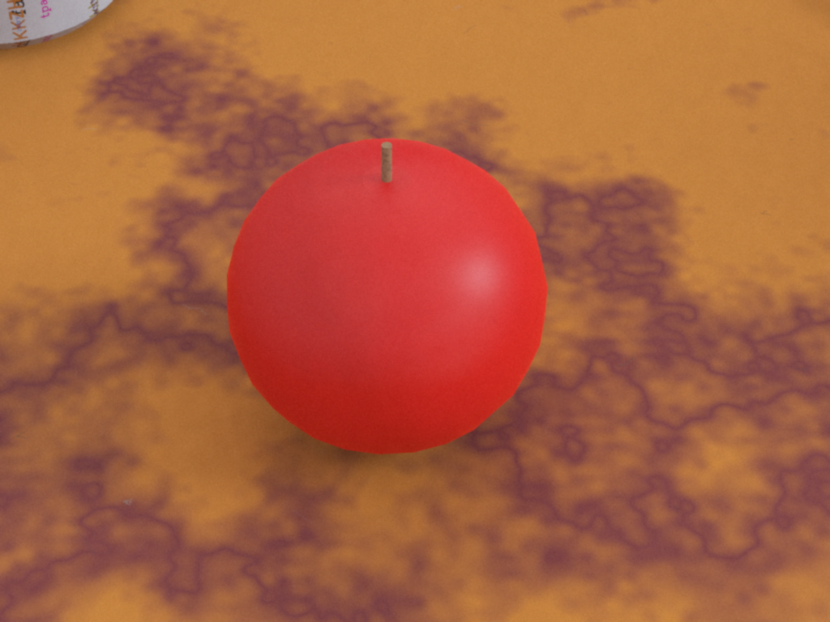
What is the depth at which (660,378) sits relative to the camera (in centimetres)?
43.3

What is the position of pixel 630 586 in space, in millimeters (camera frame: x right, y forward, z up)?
(52, 381, -67)

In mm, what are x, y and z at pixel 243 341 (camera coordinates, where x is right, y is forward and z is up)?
(-42, 384, -7)

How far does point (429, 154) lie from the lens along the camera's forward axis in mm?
387

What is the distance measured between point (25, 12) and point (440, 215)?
231mm

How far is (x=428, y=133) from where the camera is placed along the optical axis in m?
0.516

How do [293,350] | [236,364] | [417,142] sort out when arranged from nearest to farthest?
[293,350]
[417,142]
[236,364]

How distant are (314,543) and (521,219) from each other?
9.5 cm

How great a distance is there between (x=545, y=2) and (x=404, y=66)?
6.6 cm

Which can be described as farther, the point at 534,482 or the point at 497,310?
the point at 534,482

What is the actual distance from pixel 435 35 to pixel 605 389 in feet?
0.596

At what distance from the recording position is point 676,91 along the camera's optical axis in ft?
1.756

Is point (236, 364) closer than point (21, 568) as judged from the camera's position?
No

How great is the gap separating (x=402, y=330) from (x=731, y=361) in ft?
0.392

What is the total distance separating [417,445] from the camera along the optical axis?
38.7 centimetres

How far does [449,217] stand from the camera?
14.58 inches

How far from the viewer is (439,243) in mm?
366

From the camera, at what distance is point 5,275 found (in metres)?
0.462

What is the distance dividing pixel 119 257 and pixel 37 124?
76 millimetres

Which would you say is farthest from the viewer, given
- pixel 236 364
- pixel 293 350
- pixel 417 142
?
pixel 236 364

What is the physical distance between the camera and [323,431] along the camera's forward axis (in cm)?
38.4

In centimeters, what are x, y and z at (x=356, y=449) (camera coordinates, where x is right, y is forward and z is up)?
(-1.5, 39.1, -3.4)
